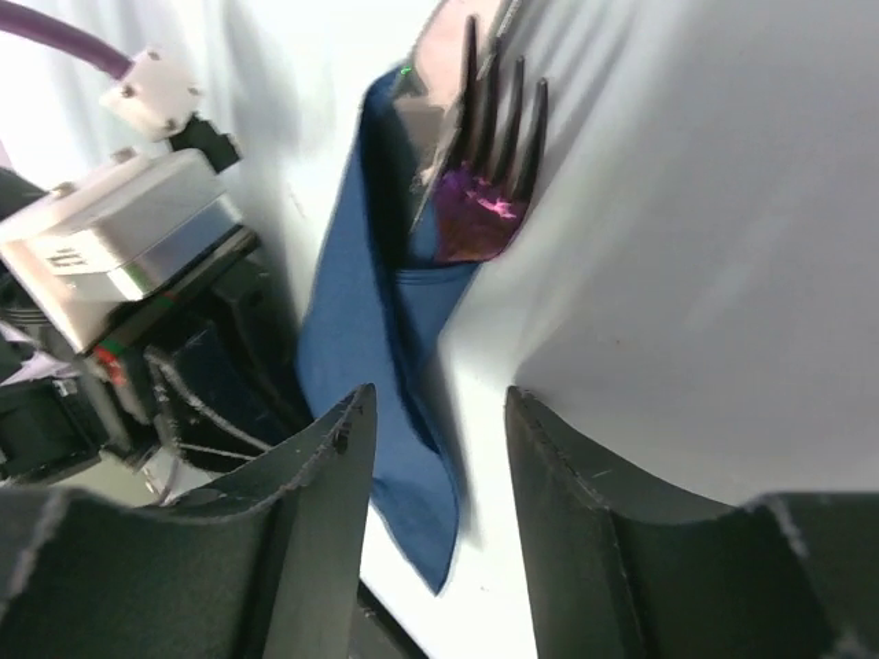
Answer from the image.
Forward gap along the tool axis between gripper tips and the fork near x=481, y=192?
2 cm.
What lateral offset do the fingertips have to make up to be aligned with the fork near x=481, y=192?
1 cm to the right.
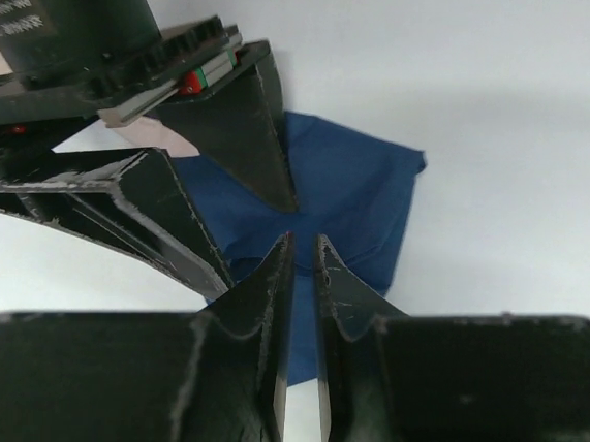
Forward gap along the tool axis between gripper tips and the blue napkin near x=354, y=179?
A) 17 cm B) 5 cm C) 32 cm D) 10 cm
B)
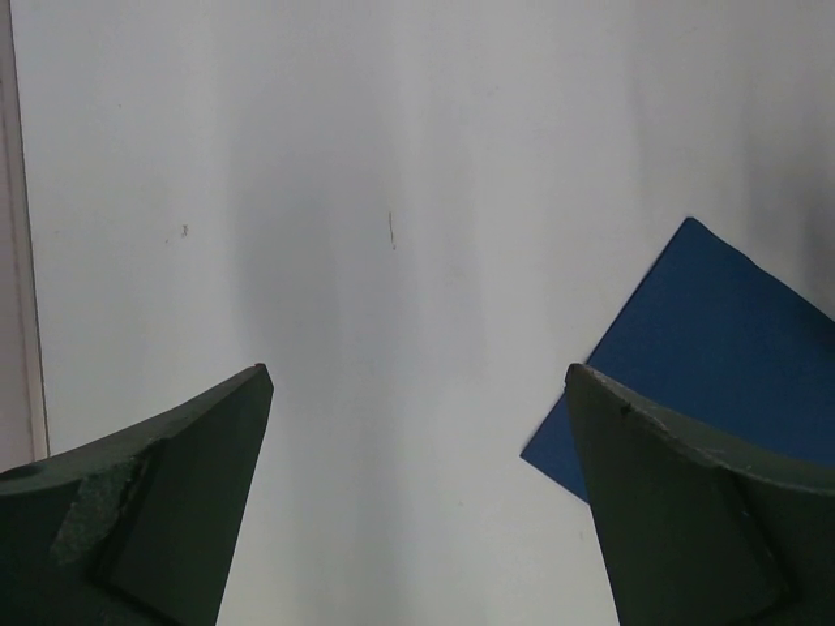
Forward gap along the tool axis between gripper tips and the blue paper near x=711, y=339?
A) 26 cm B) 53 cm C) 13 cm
C)
